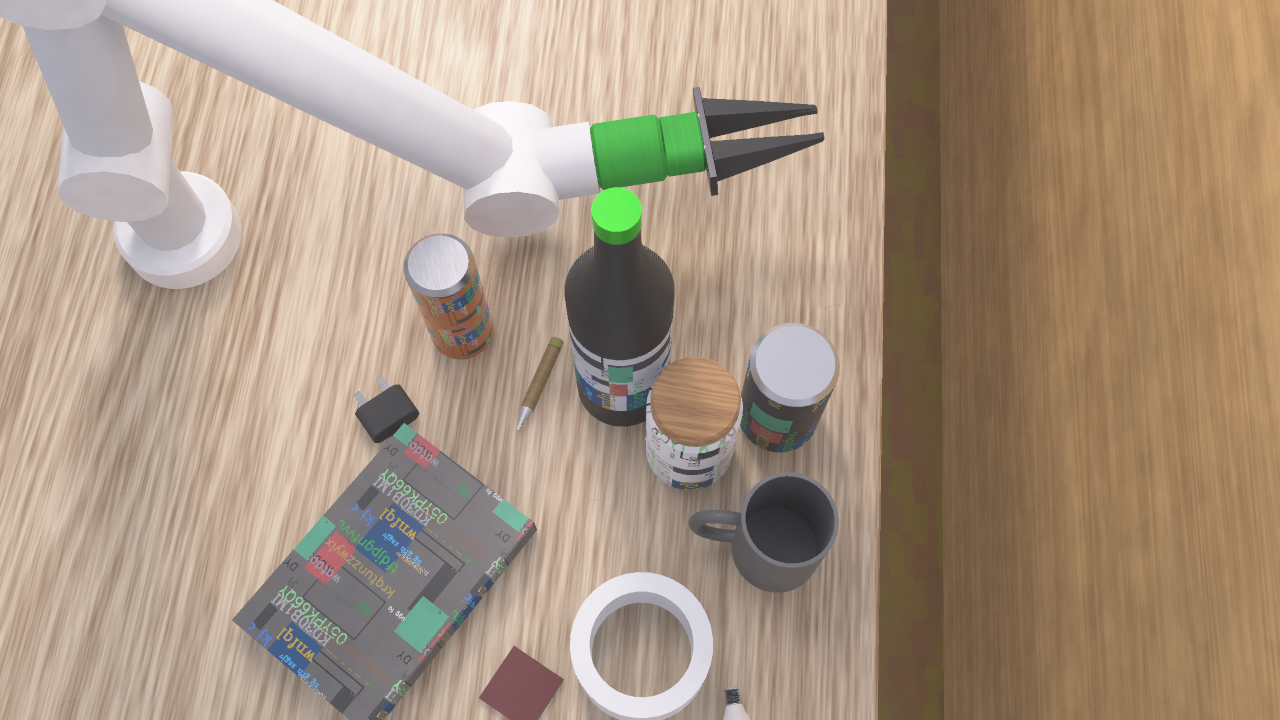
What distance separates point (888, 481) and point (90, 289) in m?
1.204

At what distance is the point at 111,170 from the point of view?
85.8 centimetres

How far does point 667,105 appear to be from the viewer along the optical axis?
43.00 inches

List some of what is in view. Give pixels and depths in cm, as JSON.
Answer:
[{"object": "charger", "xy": [385, 411], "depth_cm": 96.2}, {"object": "jar", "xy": [692, 422], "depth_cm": 84.7}]

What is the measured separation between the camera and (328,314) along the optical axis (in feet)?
3.333

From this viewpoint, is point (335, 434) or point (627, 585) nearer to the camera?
point (627, 585)

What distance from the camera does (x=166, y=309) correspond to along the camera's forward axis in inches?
40.05

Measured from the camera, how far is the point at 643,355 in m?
0.841

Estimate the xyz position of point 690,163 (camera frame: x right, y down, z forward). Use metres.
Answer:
(0.040, -0.156, 0.944)

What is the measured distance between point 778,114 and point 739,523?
0.335 meters

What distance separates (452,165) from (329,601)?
0.343m

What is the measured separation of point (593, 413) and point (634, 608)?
0.161 metres

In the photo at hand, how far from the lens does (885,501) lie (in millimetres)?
1823

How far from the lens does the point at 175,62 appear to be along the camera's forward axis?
1109 mm

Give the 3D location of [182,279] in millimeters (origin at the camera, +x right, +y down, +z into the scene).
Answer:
(-386, -68, 1005)

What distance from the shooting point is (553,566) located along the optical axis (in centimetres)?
93.7

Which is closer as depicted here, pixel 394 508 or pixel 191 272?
pixel 394 508

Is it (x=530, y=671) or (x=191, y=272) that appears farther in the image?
(x=191, y=272)
